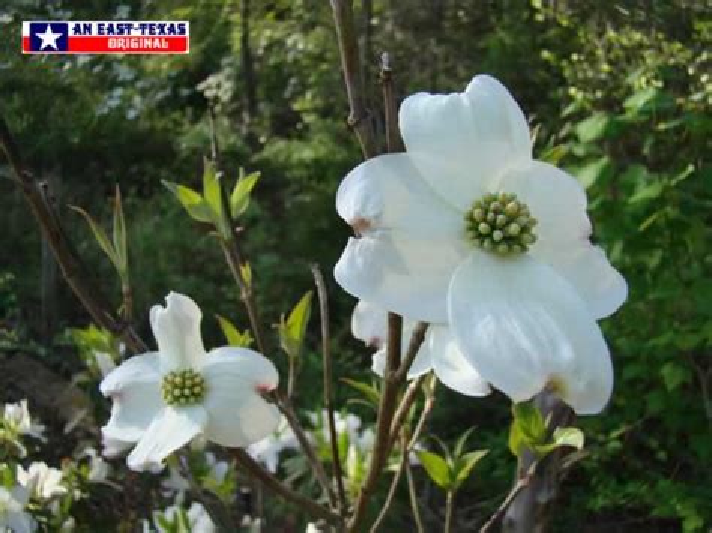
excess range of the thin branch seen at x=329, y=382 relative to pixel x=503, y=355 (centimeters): 17
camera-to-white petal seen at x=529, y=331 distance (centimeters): 36
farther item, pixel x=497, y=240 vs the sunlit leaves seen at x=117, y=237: sunlit leaves seen at x=117, y=237
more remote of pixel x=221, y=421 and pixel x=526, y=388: pixel x=221, y=421
